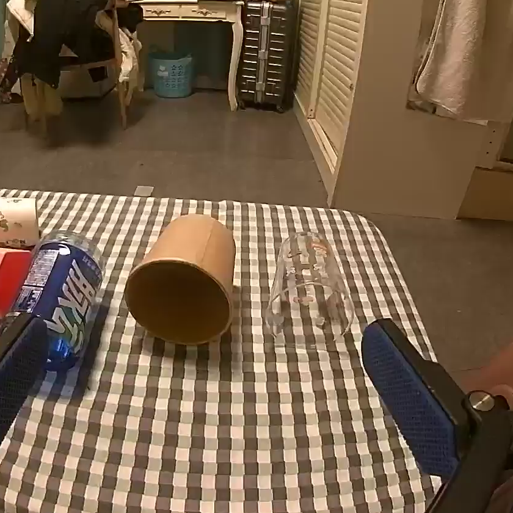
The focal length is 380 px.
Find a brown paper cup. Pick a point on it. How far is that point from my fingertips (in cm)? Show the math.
Where the fingertips would meet: pixel (210, 313), depth ≈ 12.9 cm
Brown paper cup: pixel (184, 286), depth ≈ 34.6 cm
Forward = object depth - fingertip depth = 34.6 - 12.9 = 21.7 cm
Right of the fingertips ≈ -2.2 cm
Down from the fingertips ≈ 3.6 cm
Straight-line distance = √(forward² + right² + down²) = √(21.7² + (-2.2)² + 3.6²) = 22.1 cm
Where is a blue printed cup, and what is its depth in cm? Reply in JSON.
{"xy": [61, 297], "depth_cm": 26.8}
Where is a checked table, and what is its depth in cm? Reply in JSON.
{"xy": [195, 459], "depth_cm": 22.0}
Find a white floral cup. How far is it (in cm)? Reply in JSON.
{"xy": [3, 219], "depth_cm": 36.1}
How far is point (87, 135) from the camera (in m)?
1.98
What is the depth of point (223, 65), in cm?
255.2
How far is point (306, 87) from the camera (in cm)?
212.9
